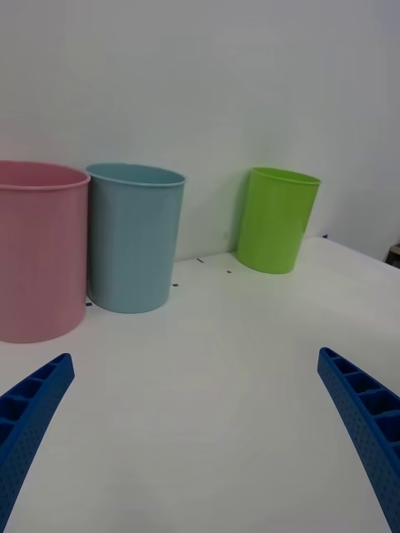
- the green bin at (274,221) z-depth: 29 inches
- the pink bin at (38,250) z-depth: 16 inches
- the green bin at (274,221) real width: 6 inches
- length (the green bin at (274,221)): 10 inches
